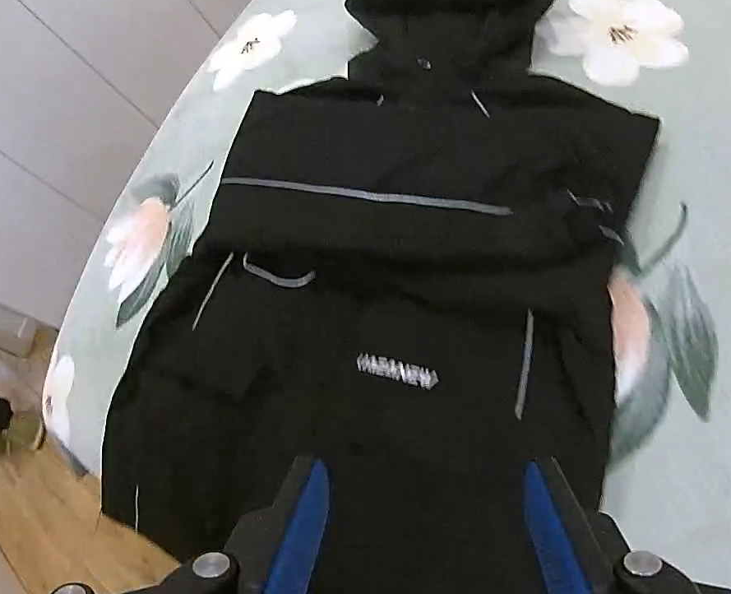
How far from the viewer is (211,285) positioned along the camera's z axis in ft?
1.99

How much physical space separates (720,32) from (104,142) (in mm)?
1719

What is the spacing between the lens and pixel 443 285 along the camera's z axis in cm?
47.5

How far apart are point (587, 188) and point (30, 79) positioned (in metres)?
1.59

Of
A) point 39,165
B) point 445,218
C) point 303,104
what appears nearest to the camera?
point 445,218

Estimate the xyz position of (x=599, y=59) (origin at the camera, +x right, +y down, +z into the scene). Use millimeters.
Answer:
(281, -305, 537)

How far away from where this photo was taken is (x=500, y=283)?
17.70 inches

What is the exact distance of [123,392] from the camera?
0.58 meters

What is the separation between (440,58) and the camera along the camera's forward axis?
1.935 feet

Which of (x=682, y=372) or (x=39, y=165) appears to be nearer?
(x=682, y=372)

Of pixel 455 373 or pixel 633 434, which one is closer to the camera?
pixel 633 434

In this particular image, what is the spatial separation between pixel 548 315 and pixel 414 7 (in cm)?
50.4

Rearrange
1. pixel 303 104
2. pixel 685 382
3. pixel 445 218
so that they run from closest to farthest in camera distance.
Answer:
pixel 685 382, pixel 445 218, pixel 303 104

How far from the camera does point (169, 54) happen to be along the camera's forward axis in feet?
5.34

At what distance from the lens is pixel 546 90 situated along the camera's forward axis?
507 millimetres

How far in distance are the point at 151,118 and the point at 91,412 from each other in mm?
1338

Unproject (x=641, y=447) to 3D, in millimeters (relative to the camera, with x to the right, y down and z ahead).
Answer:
(224, 121, 357)

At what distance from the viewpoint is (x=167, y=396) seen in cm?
54.6

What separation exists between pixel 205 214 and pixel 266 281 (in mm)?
212

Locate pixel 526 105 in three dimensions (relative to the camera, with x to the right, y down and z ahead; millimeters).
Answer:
(174, -217, 520)

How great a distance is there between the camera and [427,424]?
427mm

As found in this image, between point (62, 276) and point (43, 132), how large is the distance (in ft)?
1.58

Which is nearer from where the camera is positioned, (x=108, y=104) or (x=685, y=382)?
(x=685, y=382)
